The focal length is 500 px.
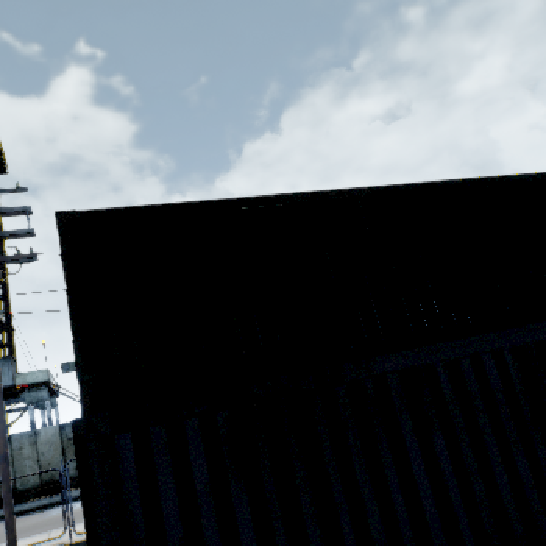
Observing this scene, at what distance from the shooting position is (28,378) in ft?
99.5

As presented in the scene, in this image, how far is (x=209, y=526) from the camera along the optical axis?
411 centimetres

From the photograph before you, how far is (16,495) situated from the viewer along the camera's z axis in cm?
2435

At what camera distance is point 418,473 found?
193 inches

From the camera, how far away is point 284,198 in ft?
27.7

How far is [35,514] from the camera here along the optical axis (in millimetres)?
21222
